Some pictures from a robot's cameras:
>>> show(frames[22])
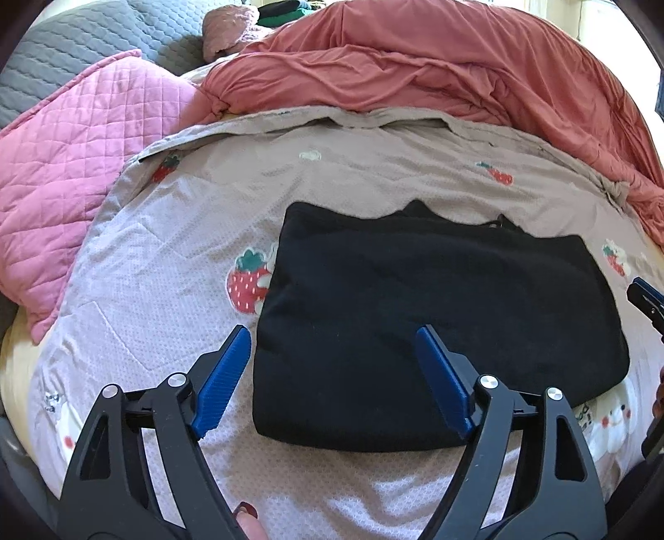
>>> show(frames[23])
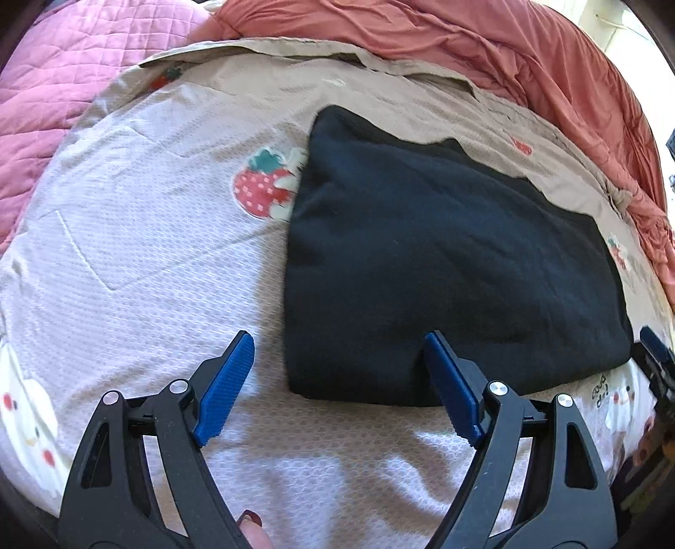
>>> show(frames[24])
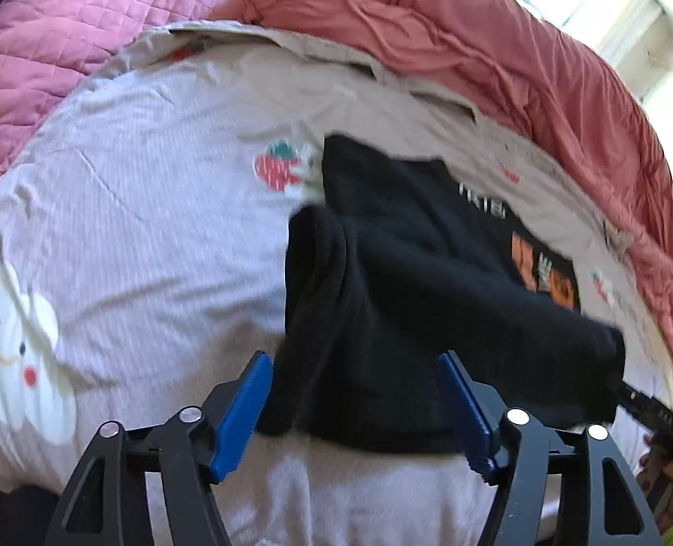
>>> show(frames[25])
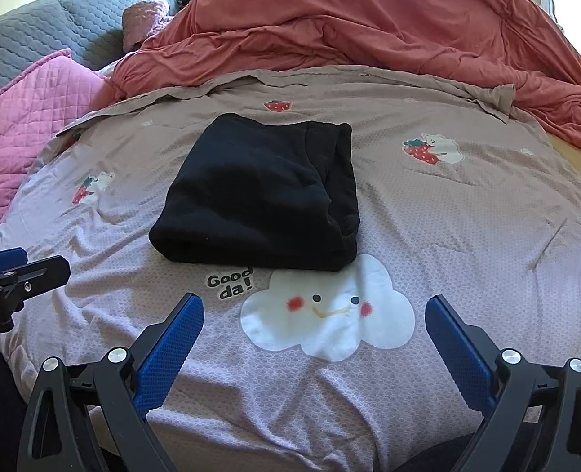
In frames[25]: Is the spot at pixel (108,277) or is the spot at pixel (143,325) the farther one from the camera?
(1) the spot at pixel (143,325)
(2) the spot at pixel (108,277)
(2) the spot at pixel (108,277)
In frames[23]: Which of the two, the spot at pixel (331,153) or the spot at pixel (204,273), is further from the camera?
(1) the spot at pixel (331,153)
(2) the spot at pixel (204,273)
(1) the spot at pixel (331,153)
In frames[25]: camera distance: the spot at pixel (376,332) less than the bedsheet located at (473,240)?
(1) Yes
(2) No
(1) Yes
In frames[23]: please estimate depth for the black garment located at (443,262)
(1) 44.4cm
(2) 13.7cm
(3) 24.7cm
(2) 13.7cm
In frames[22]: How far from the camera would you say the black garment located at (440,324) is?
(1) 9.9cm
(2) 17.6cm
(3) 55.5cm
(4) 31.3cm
(2) 17.6cm
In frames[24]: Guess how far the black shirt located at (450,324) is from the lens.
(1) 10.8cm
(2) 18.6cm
(2) 18.6cm
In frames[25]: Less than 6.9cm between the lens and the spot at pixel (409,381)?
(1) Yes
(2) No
(2) No
